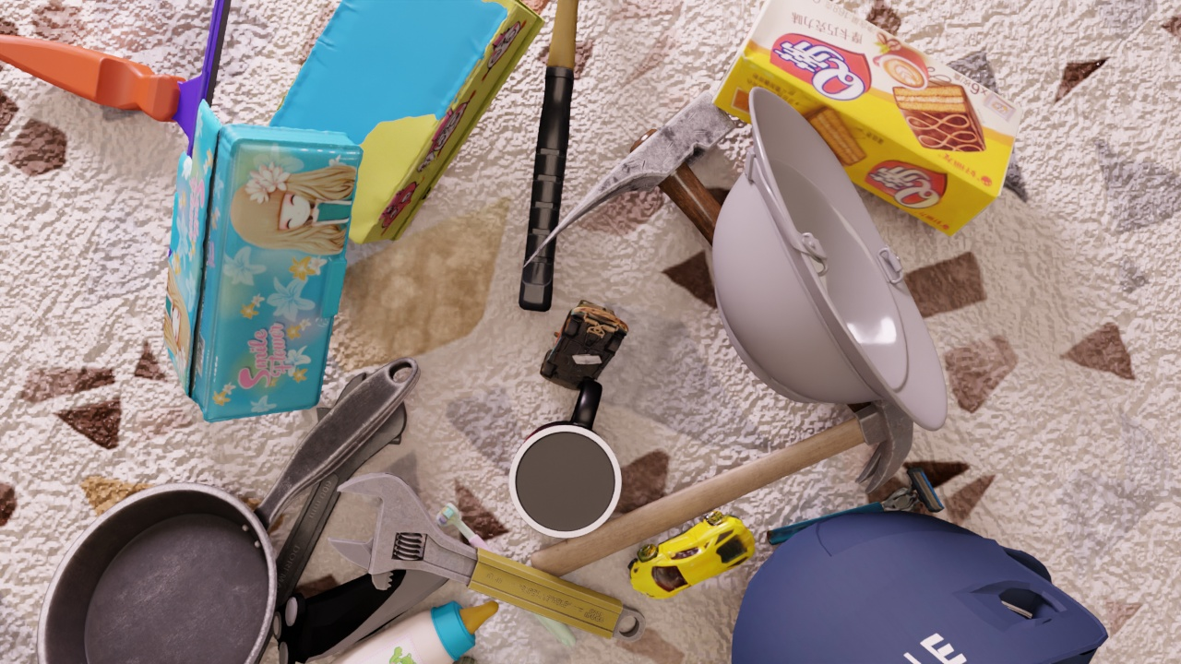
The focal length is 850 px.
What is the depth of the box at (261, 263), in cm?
64.5
